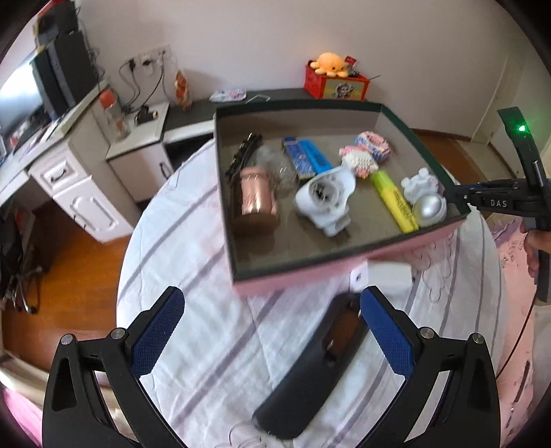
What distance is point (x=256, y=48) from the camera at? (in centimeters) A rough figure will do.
81 cm
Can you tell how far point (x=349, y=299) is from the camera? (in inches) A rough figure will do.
7 in
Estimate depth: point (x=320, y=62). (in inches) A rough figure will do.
33 in
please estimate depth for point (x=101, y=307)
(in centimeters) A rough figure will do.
78 cm
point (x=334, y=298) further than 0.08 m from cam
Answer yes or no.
yes
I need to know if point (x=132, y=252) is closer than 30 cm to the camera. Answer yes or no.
yes
